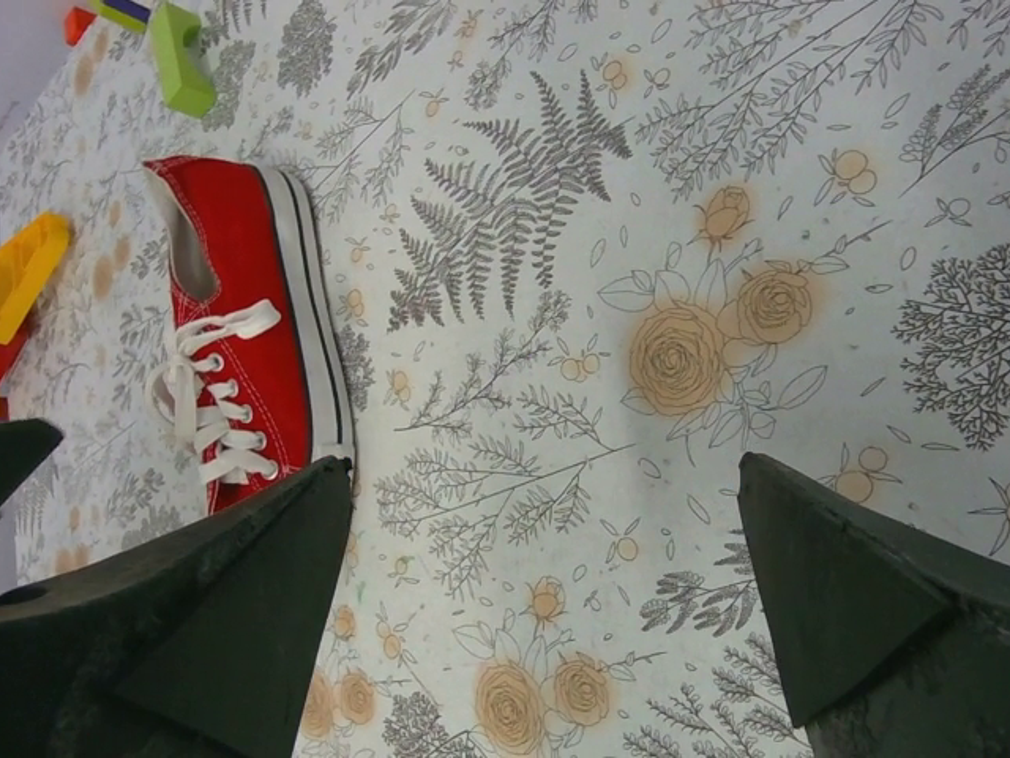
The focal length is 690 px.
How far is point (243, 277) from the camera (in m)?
0.358
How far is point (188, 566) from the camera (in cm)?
8.6
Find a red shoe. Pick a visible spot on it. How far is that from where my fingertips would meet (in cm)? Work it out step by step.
Where the fingertips would meet: at (544, 471), depth ≈ 14.9 cm
Red shoe: at (246, 387), depth ≈ 34.9 cm
Ahead = object depth - fingertip depth = 34.9 - 14.9 = 20.0 cm
Right of the fingertips ≈ -15.4 cm
Down from the fingertips ≈ -1.8 cm
Straight-line distance = √(ahead² + right² + down²) = √(20.0² + (-15.4)² + (-1.8)²) = 25.3 cm
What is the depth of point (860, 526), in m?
0.100
